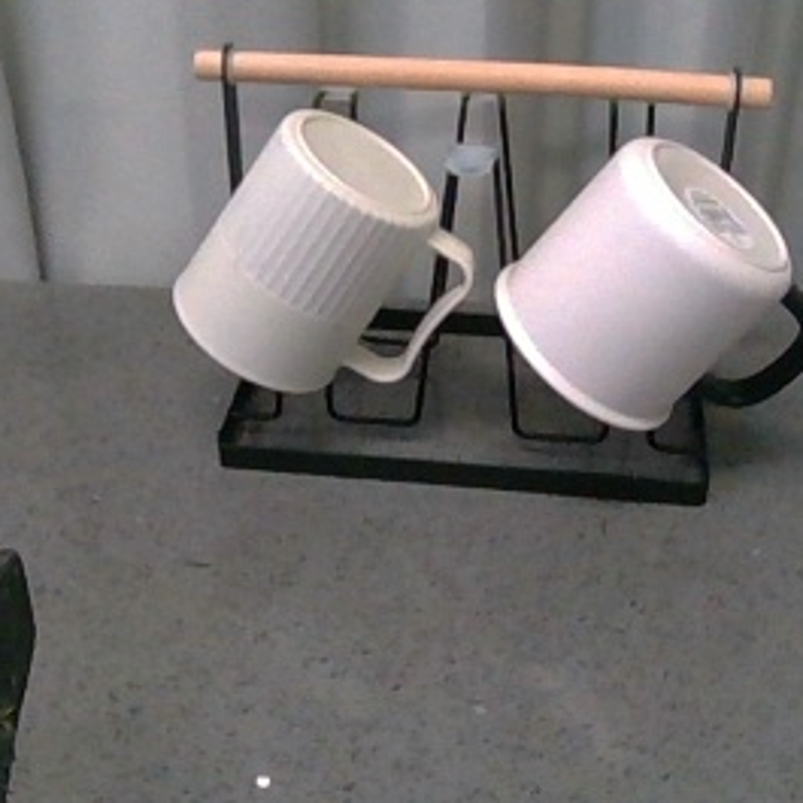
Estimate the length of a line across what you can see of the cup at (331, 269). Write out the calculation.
Real size ≈ 11.4 cm
Opposite edges: (256, 383), (405, 159)
Size in the image = sqrt((405 - 256)^2 + (383 - 159)^2) = 269 px
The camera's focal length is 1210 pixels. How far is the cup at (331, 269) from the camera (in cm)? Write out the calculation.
Distance from the camera = focal length * real size / size in the image = 1210 * 11.4 / 269 = 51.3 cm
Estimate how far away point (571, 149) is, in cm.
59.6
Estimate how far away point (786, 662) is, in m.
0.461
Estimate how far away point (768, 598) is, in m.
0.490
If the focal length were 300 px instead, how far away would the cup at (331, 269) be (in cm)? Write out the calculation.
Distance from the camera = focal length * real size / size in the image = 300 * 11.4 / 269 = 12.7 cm
